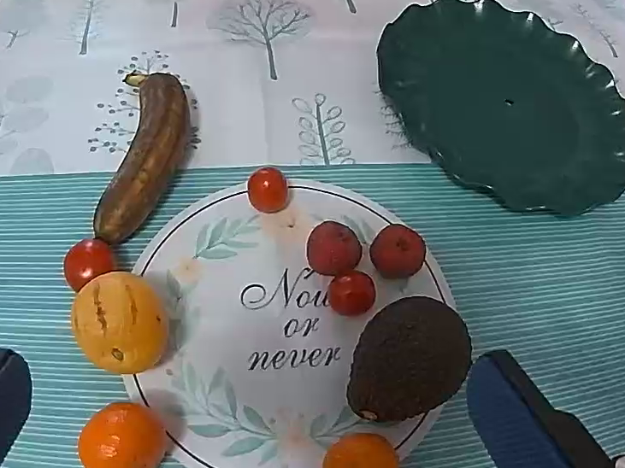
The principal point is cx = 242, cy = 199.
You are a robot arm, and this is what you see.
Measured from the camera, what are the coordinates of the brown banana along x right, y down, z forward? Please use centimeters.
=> (-5.9, -3.1, 33.2)
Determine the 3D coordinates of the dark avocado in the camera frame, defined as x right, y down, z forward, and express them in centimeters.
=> (8.2, 7.6, 24.6)
